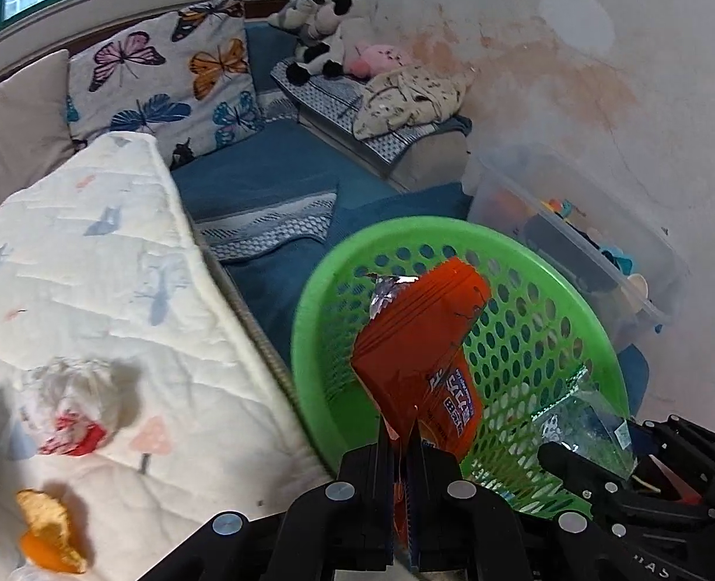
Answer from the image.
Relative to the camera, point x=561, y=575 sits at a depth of 4 cm.
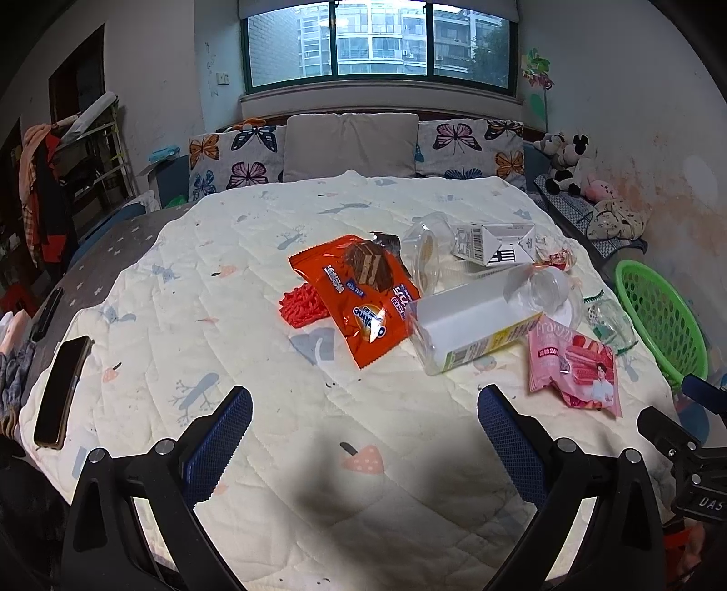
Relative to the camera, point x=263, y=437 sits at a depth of 18 cm.
